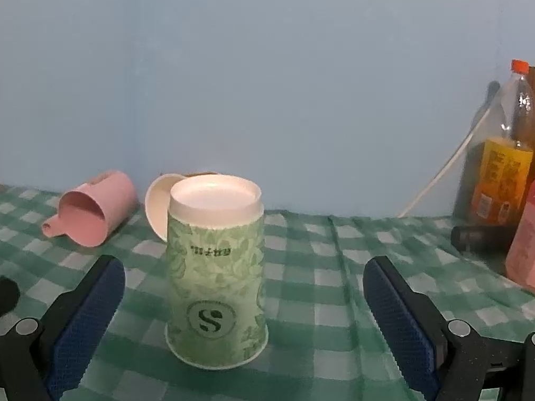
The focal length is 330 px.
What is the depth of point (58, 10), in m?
0.399
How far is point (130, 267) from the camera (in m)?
0.329
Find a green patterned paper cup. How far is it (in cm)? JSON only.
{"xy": [214, 273], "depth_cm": 19.2}
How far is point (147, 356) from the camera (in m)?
0.220
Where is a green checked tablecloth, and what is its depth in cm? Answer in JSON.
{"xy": [311, 384], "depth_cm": 20.2}
